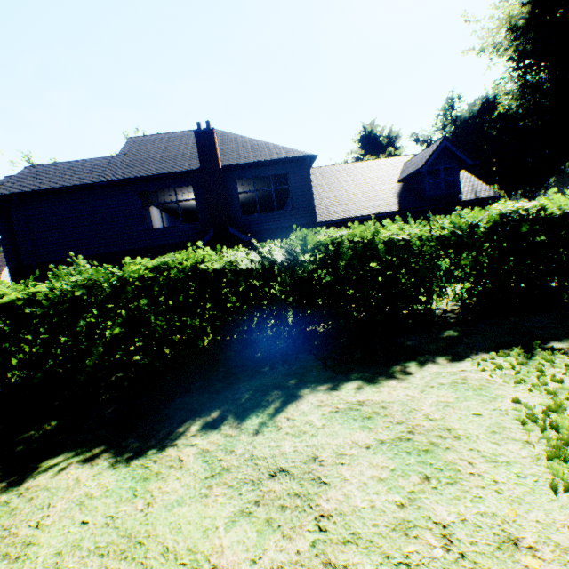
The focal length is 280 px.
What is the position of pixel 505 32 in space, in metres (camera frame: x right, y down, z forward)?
(24.09, -27.48, 31.02)

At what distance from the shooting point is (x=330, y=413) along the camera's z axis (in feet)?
11.3

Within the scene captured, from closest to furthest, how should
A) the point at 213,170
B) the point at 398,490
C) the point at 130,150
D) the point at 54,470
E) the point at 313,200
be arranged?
the point at 398,490, the point at 54,470, the point at 213,170, the point at 313,200, the point at 130,150

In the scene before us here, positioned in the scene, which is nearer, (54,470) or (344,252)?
(54,470)

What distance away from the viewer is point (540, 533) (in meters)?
1.76

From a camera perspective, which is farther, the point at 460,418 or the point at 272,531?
the point at 460,418

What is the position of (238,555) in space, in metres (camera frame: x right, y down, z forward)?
(-0.34, 2.04, 2.14)

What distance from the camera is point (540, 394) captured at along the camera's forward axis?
330 centimetres

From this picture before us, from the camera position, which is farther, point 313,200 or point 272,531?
point 313,200

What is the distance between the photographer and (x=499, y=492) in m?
2.07

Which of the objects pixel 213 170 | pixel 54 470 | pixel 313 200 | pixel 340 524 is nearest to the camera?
pixel 340 524

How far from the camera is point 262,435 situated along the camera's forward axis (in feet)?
11.3

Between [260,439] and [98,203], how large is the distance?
1553 centimetres

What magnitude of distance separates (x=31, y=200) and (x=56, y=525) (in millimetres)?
16766

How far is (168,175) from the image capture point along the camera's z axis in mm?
14219

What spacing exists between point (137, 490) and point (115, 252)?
46.7 ft

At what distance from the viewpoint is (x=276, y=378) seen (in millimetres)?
4660

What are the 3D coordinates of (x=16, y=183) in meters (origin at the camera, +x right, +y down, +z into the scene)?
(-13.82, -5.20, 14.66)

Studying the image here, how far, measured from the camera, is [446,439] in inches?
106

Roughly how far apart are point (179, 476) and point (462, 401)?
3.28 metres

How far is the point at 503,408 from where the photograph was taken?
3.00 m

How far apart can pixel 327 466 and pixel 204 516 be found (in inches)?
47.0

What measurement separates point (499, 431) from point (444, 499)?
3.46ft
